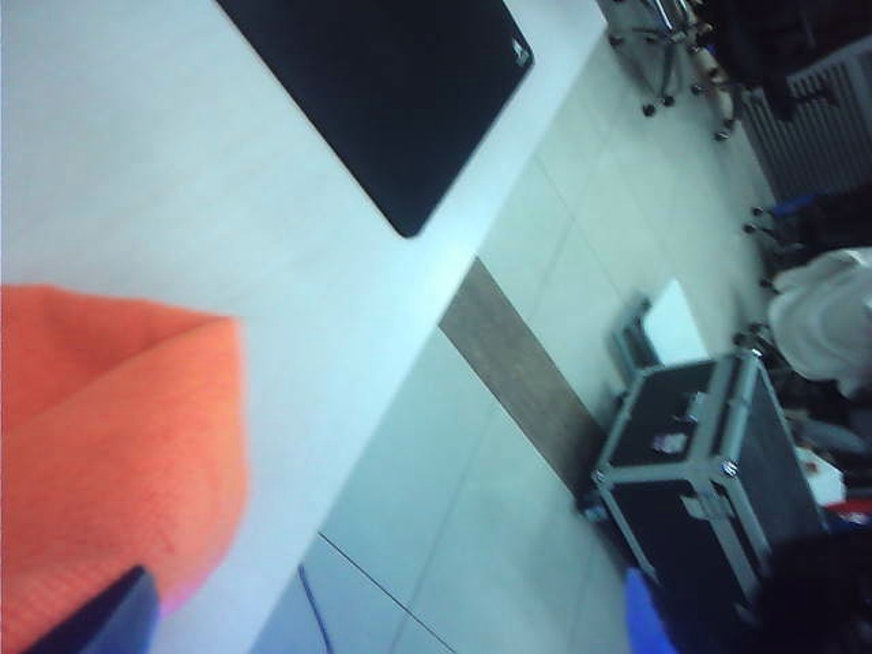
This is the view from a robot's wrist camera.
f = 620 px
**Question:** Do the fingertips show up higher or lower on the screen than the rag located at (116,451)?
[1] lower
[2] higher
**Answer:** [1] lower

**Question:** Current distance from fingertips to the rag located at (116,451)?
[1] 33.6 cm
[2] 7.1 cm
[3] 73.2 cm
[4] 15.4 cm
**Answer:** [4] 15.4 cm

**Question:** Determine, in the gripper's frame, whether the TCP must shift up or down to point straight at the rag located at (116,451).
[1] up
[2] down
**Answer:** [2] down

